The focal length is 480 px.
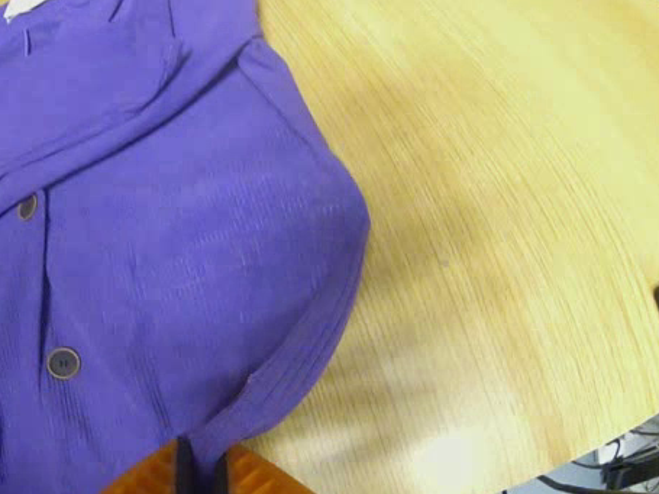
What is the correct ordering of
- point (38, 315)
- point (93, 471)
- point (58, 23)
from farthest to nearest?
1. point (58, 23)
2. point (38, 315)
3. point (93, 471)

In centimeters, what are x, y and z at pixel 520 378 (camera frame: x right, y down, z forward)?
(10.5, 7.4, 22.3)

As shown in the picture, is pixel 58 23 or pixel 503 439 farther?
pixel 58 23

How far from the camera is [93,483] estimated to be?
20.2cm

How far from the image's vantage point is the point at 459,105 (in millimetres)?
276

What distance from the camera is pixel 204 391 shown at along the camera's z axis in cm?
22.3

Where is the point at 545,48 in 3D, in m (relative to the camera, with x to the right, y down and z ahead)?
(0.169, -0.156, 0.285)

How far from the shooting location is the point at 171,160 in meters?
0.271

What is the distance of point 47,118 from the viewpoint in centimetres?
28.5

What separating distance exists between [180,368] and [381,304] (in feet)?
0.366

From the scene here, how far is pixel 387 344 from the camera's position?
9.26 inches

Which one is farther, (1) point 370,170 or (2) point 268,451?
(1) point 370,170

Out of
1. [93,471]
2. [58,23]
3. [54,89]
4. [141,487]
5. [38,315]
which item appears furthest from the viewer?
[58,23]

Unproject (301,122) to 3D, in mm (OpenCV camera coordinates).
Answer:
(-13, -84, 271)

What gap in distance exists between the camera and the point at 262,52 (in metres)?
0.288

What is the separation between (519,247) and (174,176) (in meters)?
0.205

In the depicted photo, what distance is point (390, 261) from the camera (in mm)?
249

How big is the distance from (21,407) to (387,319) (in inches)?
8.69

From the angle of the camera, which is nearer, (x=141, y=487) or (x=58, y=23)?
(x=141, y=487)

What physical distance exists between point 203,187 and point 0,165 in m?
0.162

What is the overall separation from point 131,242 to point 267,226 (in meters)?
0.081

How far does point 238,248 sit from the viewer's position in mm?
248

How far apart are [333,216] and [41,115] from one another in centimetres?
23.5
